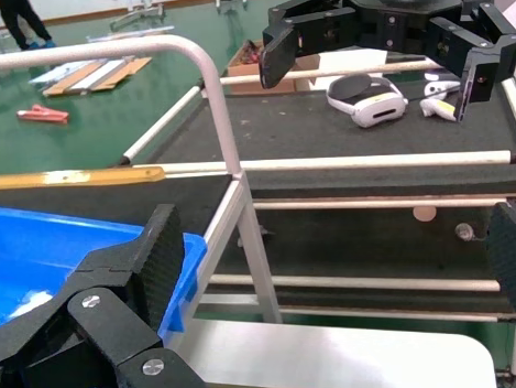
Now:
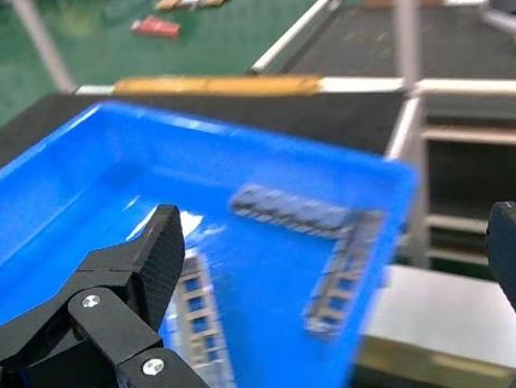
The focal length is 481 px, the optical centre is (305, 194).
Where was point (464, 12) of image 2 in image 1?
[315, 98]
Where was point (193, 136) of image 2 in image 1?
[40, 226]
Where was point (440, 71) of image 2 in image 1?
[290, 150]
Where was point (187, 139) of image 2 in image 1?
[35, 229]
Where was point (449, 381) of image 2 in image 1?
out of view
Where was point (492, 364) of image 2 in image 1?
out of view
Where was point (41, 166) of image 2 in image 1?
out of view
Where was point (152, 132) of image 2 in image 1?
out of view
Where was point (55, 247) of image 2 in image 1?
out of view
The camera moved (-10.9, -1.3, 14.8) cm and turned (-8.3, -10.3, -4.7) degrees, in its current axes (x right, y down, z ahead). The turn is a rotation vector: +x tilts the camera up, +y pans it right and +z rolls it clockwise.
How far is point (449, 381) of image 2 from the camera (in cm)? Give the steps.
In image 1: out of view, so can't triangulate
Estimated depth ≈ 54.2 cm
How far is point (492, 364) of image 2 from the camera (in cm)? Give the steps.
In image 1: out of view, so can't triangulate
Estimated depth ≈ 54.8 cm
